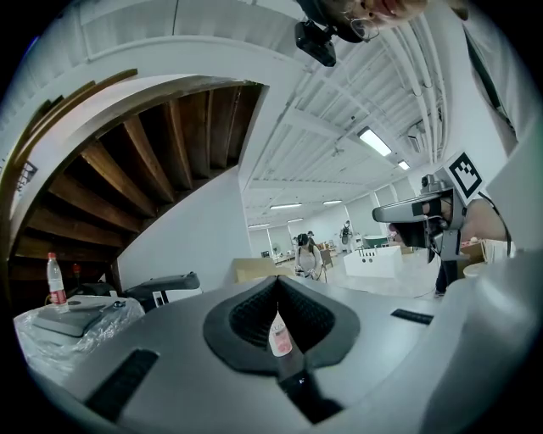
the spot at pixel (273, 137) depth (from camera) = 1.33 metres
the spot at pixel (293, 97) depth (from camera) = 0.87 metres
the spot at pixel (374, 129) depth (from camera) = 1.65 metres
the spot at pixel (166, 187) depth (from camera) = 1.03 metres
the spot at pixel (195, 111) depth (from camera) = 0.67 metres
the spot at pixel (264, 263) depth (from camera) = 1.66 metres
